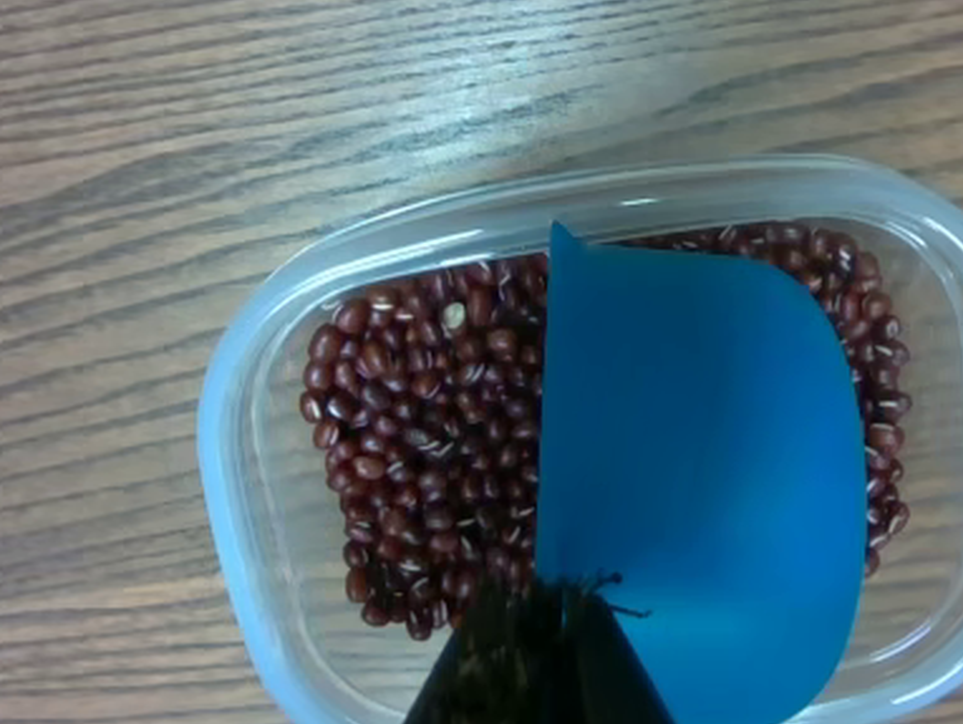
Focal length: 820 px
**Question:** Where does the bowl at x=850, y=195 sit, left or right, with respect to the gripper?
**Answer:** Right

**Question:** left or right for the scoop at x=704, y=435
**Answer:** Right

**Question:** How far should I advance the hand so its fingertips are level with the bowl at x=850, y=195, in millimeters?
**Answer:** 72 mm

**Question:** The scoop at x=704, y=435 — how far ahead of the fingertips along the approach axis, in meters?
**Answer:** 0.023 m

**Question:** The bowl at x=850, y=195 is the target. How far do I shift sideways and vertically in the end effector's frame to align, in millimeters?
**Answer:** Right by 52 mm and up by 32 mm

